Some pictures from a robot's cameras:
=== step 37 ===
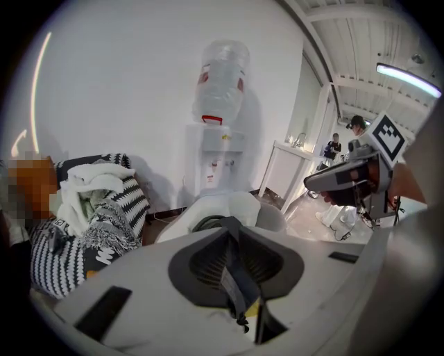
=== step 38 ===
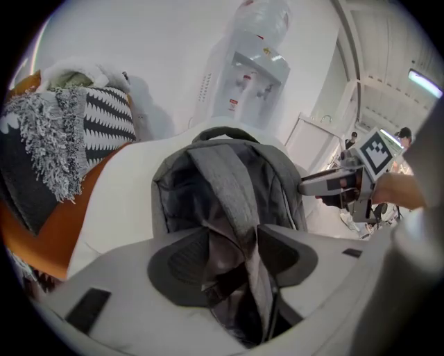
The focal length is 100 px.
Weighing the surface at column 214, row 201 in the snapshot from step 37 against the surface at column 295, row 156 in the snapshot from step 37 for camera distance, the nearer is the surface at column 214, row 201 in the snapshot from step 37.
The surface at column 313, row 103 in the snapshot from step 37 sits 61.7 in from the camera.
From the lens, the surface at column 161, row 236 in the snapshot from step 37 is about 13.1 in away.
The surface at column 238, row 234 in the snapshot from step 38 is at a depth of 3.7 in.
